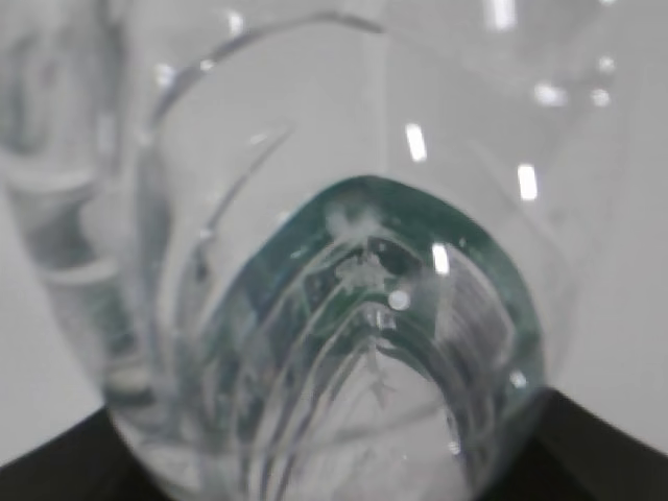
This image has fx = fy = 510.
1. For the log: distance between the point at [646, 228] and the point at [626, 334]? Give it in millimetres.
50 mm
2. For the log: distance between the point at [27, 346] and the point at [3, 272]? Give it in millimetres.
49 mm
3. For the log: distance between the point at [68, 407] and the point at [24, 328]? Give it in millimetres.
57 mm
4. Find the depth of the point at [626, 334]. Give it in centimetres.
23 cm
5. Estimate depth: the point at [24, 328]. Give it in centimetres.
33 cm
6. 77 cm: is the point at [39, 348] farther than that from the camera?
Nope
